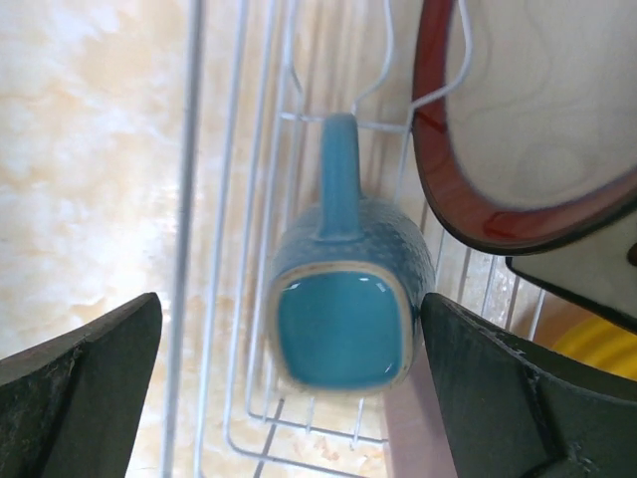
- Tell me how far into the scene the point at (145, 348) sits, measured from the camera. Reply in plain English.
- Along the camera's viewing axis, the point at (145, 348) is 12.9 centimetres out.
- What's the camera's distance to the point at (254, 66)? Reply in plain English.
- Relative to the camera, the point at (254, 66) sits at a depth of 26.4 centimetres.
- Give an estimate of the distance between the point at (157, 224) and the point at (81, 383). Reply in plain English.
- The 3D distance between the point at (157, 224) and the point at (81, 383) comes to 21.1 centimetres.
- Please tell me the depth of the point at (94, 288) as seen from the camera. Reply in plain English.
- Measured from the camera, the point at (94, 288) is 30.2 centimetres away.
